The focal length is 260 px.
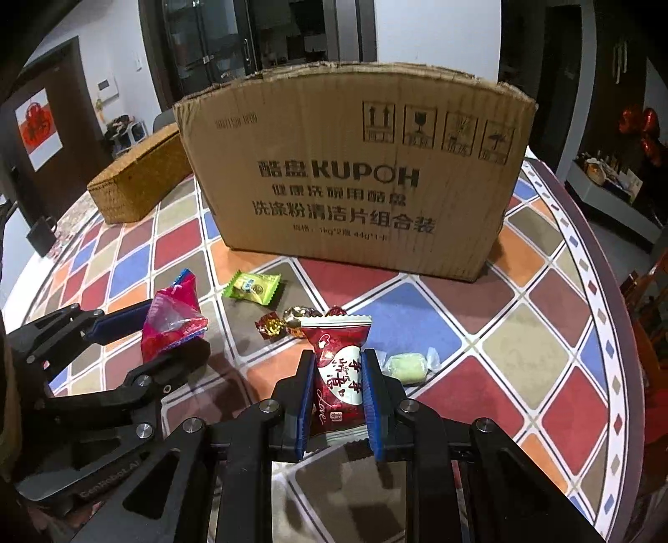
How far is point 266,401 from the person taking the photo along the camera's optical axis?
79 mm

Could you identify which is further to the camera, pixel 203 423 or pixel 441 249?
pixel 441 249

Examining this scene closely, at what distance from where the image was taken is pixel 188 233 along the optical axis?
0.881 ft

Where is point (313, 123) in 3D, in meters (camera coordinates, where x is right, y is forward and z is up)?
(-0.013, 0.119, 0.089)

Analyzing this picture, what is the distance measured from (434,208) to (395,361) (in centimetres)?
9.7

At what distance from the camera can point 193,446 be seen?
5.6 centimetres

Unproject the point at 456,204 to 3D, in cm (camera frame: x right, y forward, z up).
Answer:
(7.1, 13.8, 5.0)

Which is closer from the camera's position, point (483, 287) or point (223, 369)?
point (223, 369)

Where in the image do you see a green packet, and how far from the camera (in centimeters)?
[252, 287], 18.9 centimeters

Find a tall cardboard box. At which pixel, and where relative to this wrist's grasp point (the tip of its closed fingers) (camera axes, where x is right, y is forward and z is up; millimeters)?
[355,166], offset (9, 8, 106)

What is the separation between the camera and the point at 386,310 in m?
0.185

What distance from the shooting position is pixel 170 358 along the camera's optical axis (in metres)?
0.104

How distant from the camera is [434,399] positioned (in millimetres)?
142

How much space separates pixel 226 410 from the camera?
0.477ft

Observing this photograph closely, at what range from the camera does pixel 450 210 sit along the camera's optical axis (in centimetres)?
14.3

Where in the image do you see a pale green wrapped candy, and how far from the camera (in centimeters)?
(407,368), 14.7 centimeters

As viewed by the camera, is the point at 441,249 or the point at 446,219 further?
the point at 441,249

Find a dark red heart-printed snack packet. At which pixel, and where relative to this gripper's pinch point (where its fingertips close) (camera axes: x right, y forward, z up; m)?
(336, 376), offset (-0.002, -0.023, -0.001)

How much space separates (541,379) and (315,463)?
166mm

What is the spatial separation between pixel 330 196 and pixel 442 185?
0.233 feet
